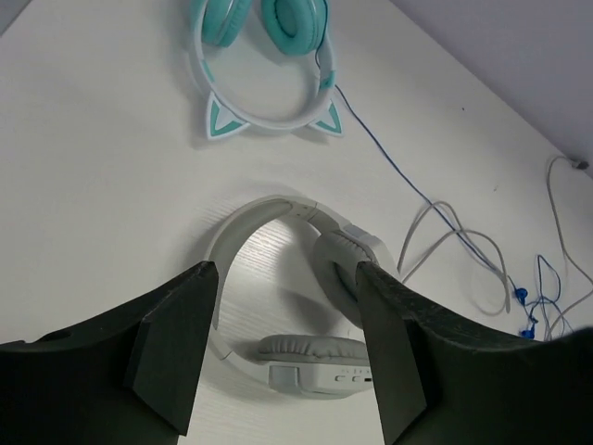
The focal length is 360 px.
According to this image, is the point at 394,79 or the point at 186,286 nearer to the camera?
the point at 186,286

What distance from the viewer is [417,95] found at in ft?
1.825

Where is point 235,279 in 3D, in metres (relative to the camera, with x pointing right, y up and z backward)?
(-0.065, -0.053, -0.372)

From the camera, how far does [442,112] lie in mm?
577

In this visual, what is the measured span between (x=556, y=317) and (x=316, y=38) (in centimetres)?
60.3

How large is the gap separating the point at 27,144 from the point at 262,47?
0.271 m

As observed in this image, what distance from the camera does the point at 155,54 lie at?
14.71 inches

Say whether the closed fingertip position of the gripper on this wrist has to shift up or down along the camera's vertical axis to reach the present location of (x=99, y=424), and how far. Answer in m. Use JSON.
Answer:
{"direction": "down", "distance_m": 0.021}

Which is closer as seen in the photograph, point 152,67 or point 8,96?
point 8,96

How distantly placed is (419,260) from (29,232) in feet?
1.435

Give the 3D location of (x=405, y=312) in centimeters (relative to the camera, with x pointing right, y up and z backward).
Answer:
(2.6, -2.1, -8.9)

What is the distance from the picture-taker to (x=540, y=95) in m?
0.645

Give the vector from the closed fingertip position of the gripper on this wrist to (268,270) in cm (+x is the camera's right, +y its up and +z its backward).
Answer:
(-2.7, -2.9, -24.0)

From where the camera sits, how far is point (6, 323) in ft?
0.918

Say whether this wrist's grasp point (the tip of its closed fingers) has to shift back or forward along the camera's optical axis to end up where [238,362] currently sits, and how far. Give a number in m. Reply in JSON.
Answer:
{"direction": "forward", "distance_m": 0.159}

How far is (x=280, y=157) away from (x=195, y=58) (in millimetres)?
135

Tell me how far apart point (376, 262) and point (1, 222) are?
32.2cm

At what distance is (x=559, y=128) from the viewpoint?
69.8 cm

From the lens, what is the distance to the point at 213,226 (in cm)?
37.0

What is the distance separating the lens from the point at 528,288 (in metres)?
0.599

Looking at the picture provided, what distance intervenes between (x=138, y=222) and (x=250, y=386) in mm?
193

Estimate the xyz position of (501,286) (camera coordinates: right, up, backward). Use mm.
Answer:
(319, -93, -567)

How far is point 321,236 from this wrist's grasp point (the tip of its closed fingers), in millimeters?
231

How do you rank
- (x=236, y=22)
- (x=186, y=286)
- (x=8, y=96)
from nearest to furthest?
1. (x=186, y=286)
2. (x=8, y=96)
3. (x=236, y=22)

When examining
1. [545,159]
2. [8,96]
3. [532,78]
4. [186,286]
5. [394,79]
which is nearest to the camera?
[186,286]

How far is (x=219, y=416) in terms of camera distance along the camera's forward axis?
34.0 centimetres

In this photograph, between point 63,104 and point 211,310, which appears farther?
point 63,104
